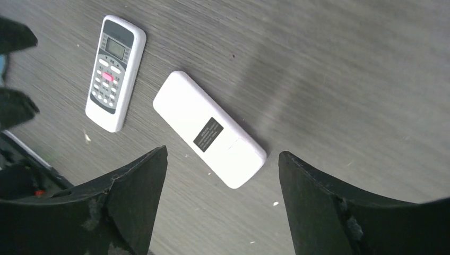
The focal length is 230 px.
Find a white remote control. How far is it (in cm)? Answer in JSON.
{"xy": [122, 36], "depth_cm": 24.8}
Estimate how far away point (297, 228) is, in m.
0.112
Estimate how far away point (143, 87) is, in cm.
27.4
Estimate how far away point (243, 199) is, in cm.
25.9
